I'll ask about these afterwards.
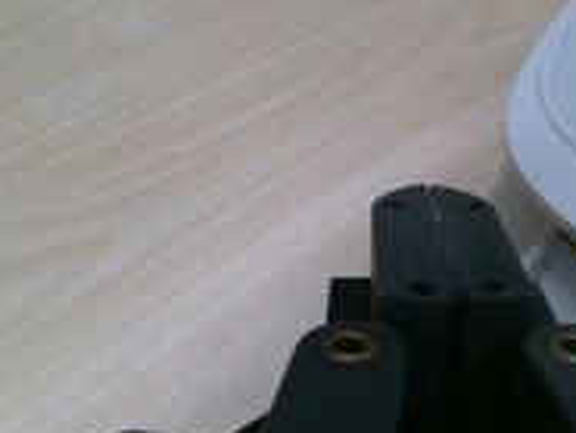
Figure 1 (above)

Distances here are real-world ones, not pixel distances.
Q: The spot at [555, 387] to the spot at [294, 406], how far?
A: 26 mm
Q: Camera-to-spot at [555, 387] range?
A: 64 mm
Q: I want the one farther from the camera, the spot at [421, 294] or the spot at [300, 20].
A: the spot at [300, 20]
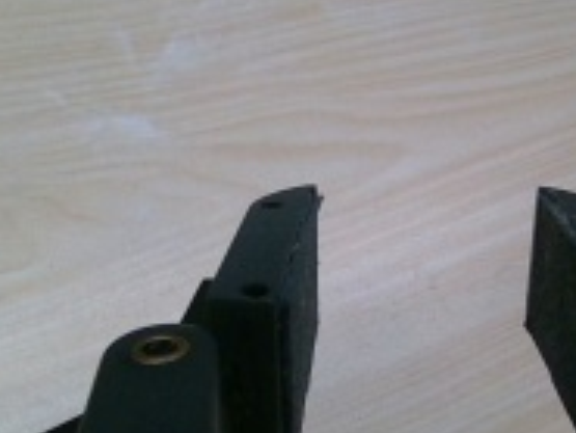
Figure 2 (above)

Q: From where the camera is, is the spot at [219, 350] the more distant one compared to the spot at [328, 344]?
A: no
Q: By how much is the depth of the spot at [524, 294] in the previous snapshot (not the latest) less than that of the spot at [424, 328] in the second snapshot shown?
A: 122 mm
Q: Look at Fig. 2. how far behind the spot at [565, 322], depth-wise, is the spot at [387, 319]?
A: 106 mm
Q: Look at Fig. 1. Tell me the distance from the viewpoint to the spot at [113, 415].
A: 214 mm
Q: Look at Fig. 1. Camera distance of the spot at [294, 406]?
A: 65 mm
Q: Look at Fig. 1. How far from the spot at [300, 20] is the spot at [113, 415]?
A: 209 mm
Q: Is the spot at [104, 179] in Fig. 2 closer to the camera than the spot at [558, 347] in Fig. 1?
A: no
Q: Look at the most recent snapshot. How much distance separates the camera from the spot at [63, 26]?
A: 265 mm
